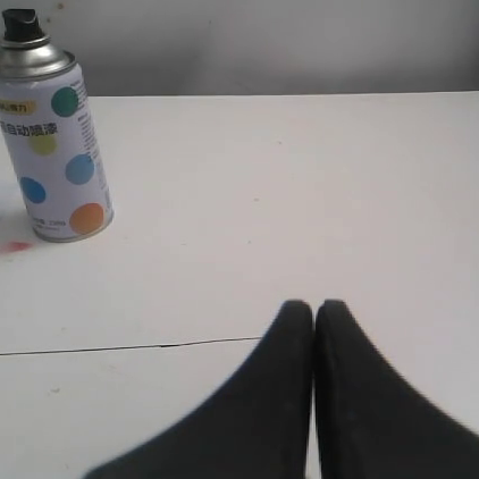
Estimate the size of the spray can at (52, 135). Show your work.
Physical size ≈ 17.1 cm
Edge pixels: (11, 9), (86, 238)
Apparent size = √((86 - 11)² + (238 - 9)²) = 241 px
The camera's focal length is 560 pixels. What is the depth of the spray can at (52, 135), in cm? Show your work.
Distance = focal length · physical size / apparent size = 560 · 17.1 / 241 = 39.7 cm
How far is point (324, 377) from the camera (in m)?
0.095
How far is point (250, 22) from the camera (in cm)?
72.7
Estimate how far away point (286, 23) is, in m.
0.730
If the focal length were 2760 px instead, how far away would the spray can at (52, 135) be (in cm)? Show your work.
Distance = focal length · physical size / apparent size = 2760 · 17.1 / 241 = 195.8 cm
